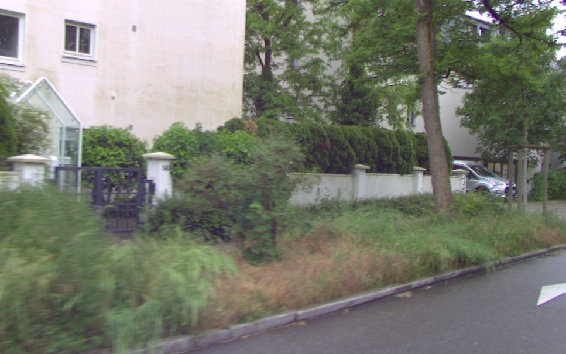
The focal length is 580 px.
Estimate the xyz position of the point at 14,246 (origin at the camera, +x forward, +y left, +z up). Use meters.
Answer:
(4.94, 2.41, -0.62)

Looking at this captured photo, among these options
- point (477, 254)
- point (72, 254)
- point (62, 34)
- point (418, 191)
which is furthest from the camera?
point (418, 191)

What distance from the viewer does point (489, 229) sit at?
10.4 meters

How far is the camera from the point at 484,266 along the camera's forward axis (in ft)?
30.7

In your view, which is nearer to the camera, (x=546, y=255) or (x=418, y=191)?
(x=546, y=255)

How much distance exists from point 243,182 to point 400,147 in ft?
40.2

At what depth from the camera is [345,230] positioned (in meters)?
8.36

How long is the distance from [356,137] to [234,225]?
10371 millimetres

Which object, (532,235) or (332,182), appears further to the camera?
(332,182)

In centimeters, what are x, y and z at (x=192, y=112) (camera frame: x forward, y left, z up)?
(1712, 270, 184)

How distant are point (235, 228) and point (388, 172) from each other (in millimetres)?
11923

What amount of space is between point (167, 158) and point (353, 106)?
13.7m

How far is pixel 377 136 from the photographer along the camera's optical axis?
60.4 ft

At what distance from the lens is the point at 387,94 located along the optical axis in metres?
24.9

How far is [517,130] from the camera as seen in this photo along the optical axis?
94.3 ft

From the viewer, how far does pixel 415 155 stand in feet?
64.6

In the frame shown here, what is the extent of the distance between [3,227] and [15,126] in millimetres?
4852

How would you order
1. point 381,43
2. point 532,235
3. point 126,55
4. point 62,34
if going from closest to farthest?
1. point 532,235
2. point 381,43
3. point 126,55
4. point 62,34

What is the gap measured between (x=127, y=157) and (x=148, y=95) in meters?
3.36

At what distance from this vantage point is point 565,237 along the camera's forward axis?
13018 millimetres

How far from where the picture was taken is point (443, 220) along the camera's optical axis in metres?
10.6

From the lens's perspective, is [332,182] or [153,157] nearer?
[153,157]

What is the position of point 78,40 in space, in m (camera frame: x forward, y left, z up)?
(14.43, 5.32, 3.45)
